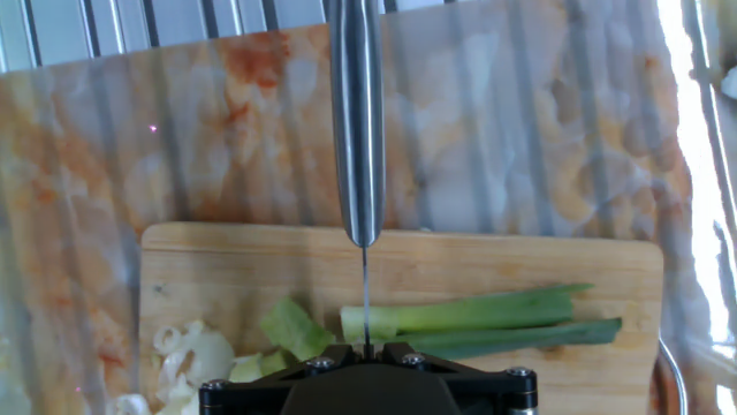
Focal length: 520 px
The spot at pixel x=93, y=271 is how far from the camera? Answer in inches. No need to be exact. 14 inches
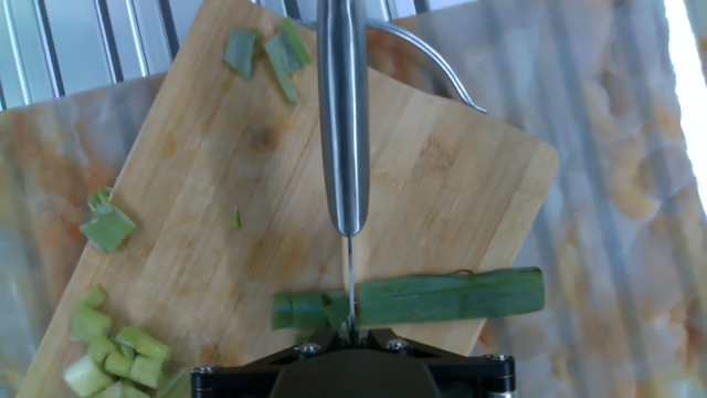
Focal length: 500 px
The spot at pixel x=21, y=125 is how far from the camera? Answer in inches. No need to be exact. 13 inches
